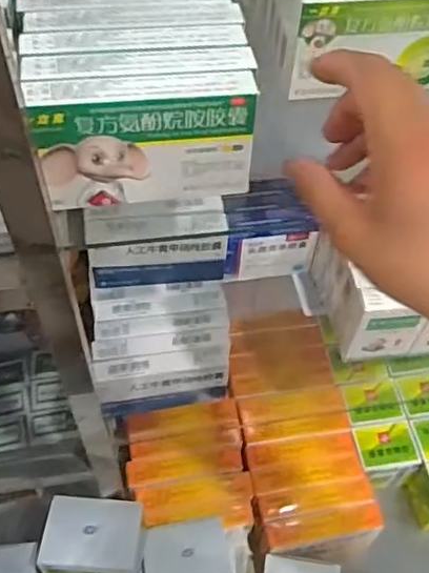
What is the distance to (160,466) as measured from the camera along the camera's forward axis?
2.680 feet

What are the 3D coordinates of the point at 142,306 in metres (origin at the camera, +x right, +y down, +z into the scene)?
(-0.071, 0.021, 0.621)

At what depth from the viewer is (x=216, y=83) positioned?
0.351 meters

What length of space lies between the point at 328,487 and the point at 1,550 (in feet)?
1.341

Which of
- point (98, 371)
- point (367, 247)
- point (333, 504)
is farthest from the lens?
point (333, 504)

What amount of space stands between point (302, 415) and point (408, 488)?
0.669 ft

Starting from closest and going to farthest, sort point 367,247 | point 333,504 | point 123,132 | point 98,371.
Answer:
point 367,247 → point 123,132 → point 98,371 → point 333,504

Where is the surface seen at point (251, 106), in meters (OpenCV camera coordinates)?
(0.021, -0.100, 0.353)

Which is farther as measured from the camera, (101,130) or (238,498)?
(238,498)

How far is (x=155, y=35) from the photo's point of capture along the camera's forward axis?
14.62 inches

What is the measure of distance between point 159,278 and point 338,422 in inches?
15.11

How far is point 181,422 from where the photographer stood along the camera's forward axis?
84.9 cm

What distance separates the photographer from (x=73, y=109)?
33.6 cm

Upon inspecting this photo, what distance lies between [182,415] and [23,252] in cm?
55.6

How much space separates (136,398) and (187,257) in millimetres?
144

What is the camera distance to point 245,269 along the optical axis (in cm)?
71.5

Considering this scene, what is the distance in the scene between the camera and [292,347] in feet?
3.099

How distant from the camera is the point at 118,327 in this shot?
23.96 inches

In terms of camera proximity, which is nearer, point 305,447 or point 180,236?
point 180,236

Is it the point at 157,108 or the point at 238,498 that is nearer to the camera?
the point at 157,108

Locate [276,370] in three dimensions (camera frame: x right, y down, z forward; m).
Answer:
(0.091, 0.125, 0.910)

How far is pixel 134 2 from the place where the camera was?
39.0 cm

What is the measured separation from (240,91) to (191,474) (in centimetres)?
58.6
